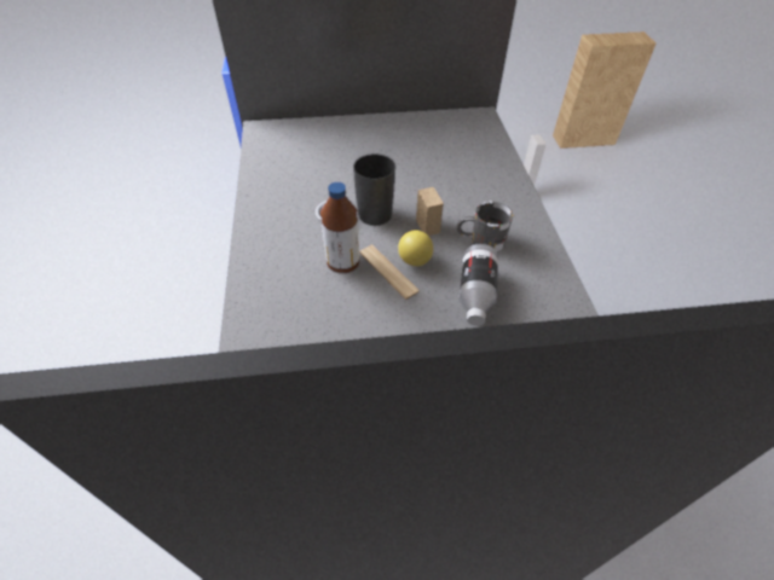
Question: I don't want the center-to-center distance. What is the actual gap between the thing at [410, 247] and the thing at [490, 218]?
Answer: 6.4 cm.

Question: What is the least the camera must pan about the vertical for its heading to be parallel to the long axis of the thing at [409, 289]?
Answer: 37°.

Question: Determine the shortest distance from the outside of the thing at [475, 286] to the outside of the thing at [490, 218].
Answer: 4.6 cm.

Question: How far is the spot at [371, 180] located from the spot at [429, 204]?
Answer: 12.0 cm.

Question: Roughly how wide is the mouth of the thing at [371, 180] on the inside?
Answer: 8.0 cm.

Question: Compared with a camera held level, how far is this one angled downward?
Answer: 50°.

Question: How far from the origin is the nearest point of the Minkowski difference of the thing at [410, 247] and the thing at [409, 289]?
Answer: 1.9 cm.

